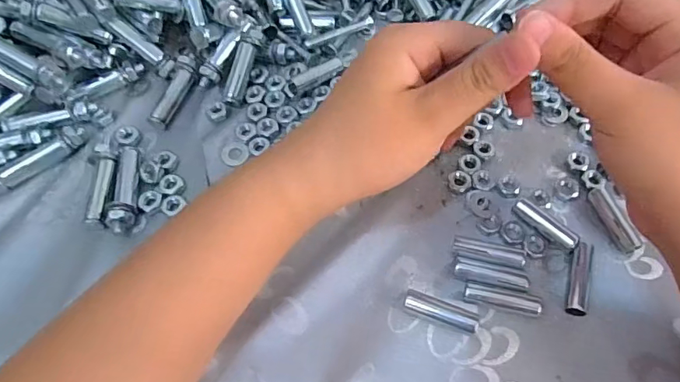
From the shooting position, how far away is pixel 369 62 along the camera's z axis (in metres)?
0.215

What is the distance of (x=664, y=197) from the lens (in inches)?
7.13

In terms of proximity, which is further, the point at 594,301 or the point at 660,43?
the point at 594,301

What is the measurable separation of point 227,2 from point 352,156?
0.181 metres

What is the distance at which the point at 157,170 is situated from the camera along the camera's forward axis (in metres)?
0.312

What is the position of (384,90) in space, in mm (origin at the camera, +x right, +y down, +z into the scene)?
(19, -42, 211)

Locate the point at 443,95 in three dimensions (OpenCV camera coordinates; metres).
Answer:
(0.043, -0.040, 0.204)

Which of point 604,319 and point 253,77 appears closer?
point 604,319

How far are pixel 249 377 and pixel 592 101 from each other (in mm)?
201

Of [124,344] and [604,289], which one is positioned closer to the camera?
[124,344]

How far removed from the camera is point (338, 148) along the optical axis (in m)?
0.211

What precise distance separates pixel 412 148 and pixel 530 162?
0.391 ft

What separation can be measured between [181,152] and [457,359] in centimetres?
20.2

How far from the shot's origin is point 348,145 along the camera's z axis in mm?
211

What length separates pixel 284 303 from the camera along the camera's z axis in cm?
26.9

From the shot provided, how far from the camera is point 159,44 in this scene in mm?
359

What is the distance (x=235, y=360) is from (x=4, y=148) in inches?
7.64

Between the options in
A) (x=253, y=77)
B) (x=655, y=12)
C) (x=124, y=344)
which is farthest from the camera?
(x=253, y=77)

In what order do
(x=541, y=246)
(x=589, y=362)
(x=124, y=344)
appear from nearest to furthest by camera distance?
1. (x=124, y=344)
2. (x=589, y=362)
3. (x=541, y=246)

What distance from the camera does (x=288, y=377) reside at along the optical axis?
25.0cm

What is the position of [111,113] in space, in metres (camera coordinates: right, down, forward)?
(-0.143, -0.049, 0.336)

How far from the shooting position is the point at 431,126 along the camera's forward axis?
208mm

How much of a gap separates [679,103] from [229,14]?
263mm
